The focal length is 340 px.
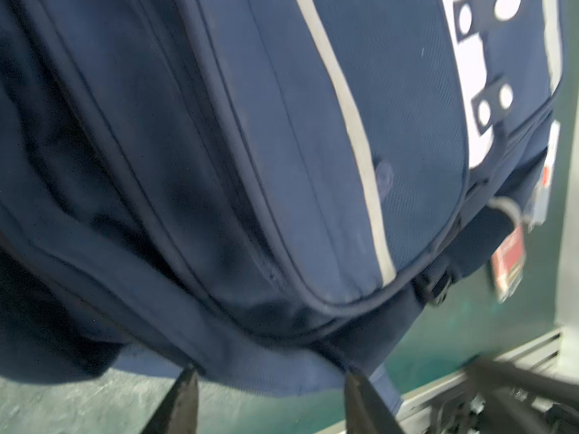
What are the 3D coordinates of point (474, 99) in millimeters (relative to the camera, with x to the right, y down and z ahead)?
(119, -72, 223)

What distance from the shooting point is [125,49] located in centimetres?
9.4

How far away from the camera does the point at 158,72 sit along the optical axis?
9.9 centimetres

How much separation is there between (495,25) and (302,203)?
20.8 centimetres

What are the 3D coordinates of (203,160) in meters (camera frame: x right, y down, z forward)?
(-0.029, -0.018, 0.110)

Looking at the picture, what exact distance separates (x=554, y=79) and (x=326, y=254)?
29.0cm

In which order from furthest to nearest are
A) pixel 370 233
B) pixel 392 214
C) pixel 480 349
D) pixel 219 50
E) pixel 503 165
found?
pixel 480 349 > pixel 503 165 > pixel 392 214 > pixel 370 233 > pixel 219 50

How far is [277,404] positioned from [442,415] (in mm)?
222

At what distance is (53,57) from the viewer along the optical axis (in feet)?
0.281

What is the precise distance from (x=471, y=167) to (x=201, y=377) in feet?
0.675

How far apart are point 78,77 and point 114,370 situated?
0.138 metres

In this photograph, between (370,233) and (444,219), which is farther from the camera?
(444,219)

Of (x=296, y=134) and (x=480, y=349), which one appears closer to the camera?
(x=296, y=134)

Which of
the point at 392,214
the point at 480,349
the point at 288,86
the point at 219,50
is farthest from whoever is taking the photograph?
the point at 480,349

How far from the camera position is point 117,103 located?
9.6cm

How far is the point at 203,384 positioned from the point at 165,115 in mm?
157

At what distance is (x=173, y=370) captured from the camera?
0.510 feet

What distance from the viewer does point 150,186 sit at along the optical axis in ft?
0.349

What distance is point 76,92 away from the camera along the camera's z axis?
0.090 m

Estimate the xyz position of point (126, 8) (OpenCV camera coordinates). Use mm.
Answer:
(-47, -56, 92)

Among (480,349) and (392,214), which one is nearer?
(392,214)

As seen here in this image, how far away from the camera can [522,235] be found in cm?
46.0

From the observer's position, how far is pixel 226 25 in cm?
9.7
